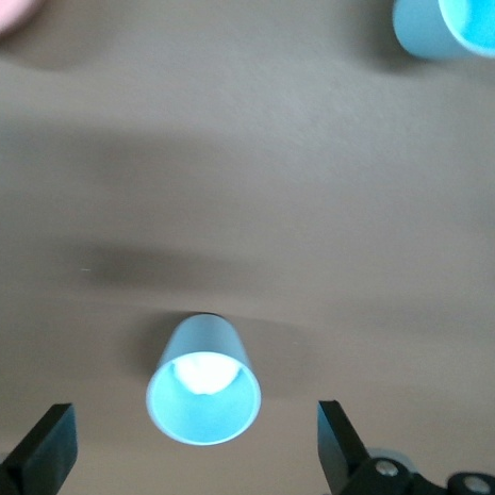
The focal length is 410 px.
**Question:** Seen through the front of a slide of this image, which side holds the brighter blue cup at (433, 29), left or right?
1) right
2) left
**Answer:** 1

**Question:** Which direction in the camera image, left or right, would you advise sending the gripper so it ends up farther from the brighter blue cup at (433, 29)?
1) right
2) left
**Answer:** 2

